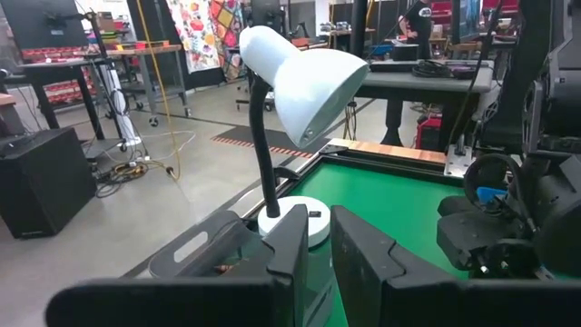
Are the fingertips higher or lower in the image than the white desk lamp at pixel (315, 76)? lower
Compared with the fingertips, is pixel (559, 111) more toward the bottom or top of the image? top
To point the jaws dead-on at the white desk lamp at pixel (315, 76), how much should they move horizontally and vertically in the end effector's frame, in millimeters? 13 mm to the right / 38 mm up
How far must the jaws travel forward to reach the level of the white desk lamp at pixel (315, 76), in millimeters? 233 mm
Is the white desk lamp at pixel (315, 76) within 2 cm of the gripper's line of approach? no
